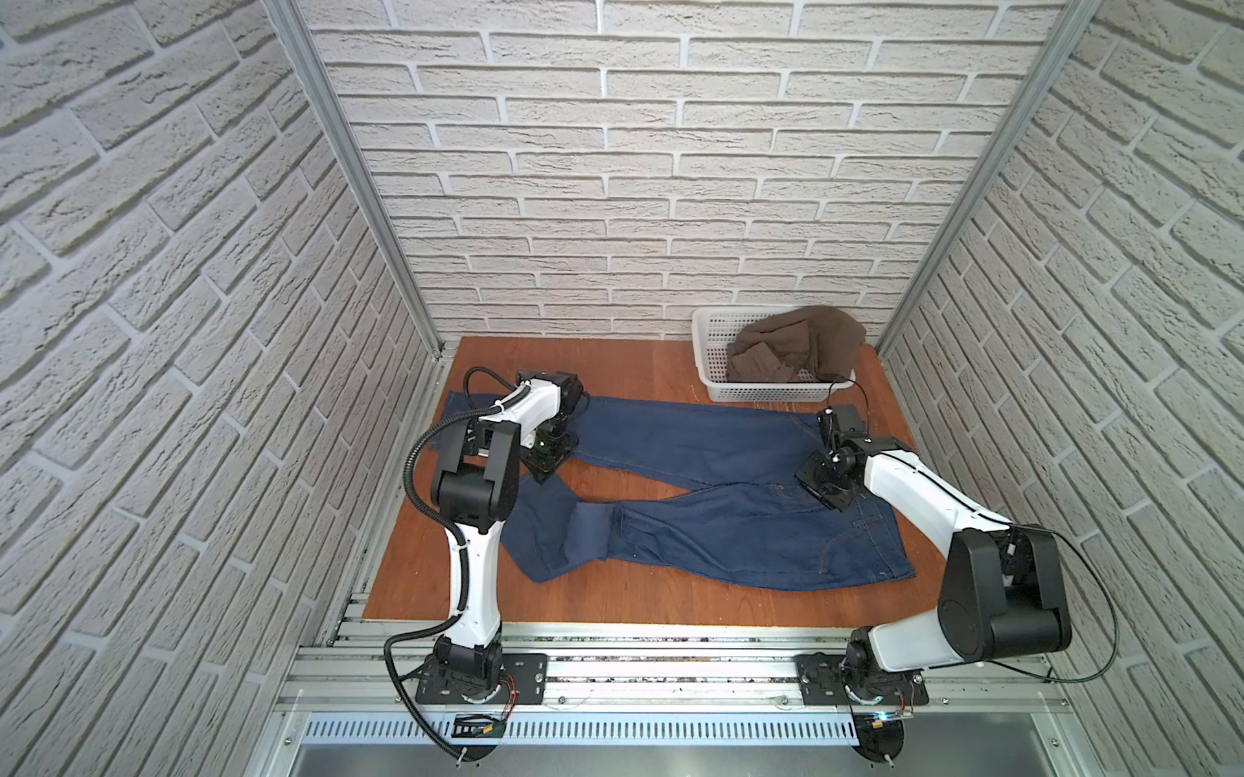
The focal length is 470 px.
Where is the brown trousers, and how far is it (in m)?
(808, 343), 1.130 m
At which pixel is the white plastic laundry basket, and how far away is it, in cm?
(714, 329), 123.1 cm
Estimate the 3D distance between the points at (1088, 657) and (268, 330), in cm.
132.2
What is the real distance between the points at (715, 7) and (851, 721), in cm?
112.7
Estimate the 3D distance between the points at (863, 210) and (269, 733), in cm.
141.0
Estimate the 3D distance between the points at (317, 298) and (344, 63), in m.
0.391
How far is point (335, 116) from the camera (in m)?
0.823
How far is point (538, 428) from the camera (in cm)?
83.6
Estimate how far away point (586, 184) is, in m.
0.947
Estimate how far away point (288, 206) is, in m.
0.738
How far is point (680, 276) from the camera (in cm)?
112.8
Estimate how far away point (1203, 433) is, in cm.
55.9
